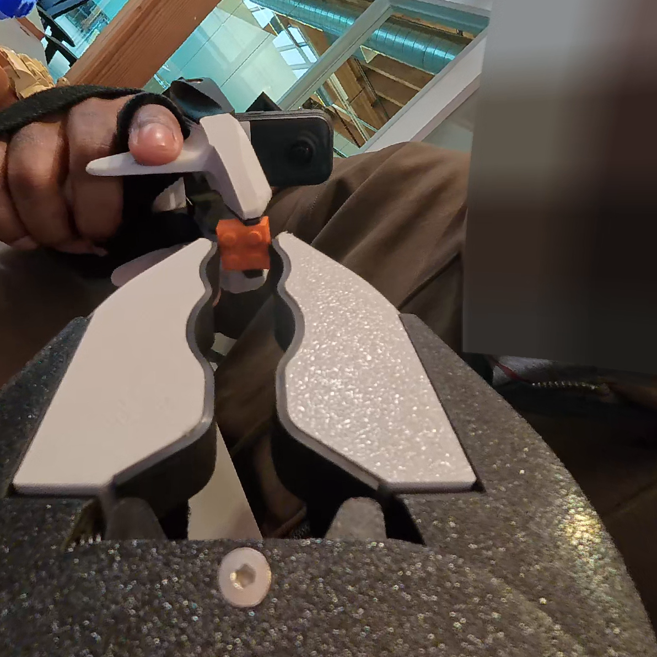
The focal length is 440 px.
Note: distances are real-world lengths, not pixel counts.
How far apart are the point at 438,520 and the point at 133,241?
0.608 ft

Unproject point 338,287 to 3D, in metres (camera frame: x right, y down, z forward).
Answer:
(0.001, -0.010, 0.105)

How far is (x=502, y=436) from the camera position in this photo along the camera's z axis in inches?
3.08

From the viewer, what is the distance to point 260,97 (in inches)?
28.22

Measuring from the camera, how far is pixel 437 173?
0.371m

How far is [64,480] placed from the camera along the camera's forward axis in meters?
0.061

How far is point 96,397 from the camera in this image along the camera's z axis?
0.072 meters

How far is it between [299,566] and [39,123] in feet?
0.676

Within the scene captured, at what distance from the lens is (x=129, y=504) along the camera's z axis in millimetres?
59

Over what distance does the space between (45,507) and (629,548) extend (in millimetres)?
260

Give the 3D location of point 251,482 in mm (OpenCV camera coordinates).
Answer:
(-58, 106, 324)

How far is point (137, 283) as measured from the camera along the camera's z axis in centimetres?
9.8

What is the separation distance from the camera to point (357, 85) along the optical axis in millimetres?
4772

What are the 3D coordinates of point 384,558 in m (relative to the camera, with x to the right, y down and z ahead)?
(0.006, 0.026, 0.057)

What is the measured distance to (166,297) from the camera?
0.312 feet
